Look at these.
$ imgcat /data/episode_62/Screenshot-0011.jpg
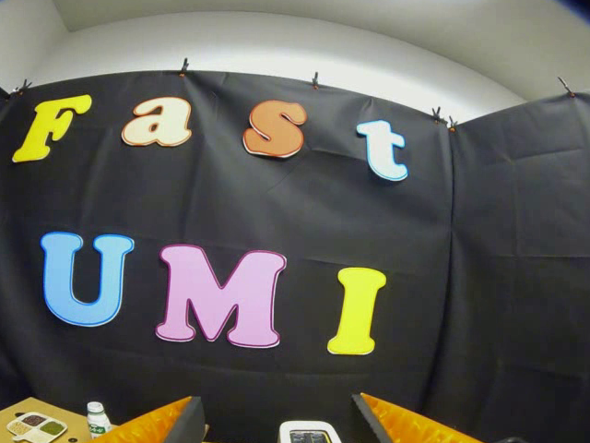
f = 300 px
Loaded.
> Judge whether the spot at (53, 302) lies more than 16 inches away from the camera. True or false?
true
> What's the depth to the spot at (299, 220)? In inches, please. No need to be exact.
39 inches
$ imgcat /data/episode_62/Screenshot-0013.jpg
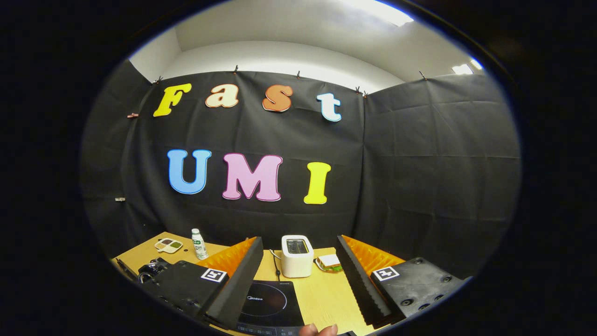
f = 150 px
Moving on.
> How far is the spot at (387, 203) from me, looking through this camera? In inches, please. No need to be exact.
36 inches
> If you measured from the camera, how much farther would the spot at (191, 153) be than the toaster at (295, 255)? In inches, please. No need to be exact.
13 inches
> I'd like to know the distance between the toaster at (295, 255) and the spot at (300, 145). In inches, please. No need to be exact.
31 inches
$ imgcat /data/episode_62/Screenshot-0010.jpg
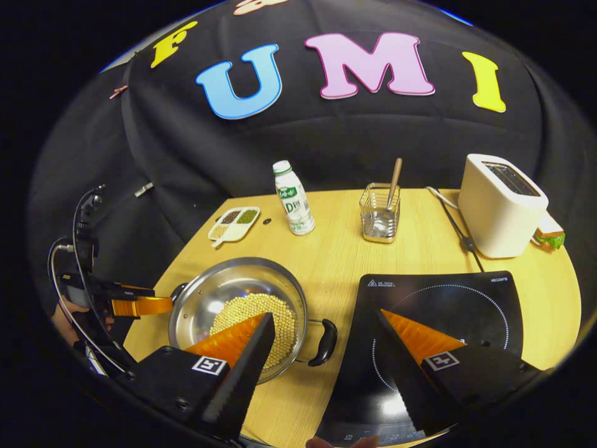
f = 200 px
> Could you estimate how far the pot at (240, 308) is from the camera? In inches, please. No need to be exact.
13 inches
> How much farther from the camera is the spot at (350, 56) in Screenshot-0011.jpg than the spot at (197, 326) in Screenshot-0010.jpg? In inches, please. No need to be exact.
51 inches
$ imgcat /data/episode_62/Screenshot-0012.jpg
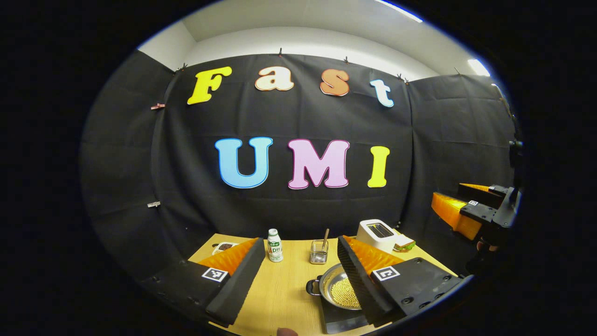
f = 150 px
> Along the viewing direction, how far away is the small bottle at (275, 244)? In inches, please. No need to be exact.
22 inches
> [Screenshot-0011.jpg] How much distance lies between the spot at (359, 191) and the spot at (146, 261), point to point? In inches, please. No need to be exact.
31 inches
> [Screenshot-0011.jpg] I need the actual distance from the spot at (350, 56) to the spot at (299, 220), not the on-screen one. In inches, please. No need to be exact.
55 inches
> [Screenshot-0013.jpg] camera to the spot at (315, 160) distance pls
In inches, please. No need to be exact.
42 inches
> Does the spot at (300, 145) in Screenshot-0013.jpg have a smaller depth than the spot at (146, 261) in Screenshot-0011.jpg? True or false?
false
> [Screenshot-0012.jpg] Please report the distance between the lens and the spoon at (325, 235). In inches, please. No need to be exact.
26 inches
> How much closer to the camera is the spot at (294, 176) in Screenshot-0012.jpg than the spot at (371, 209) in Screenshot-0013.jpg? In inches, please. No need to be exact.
7 inches
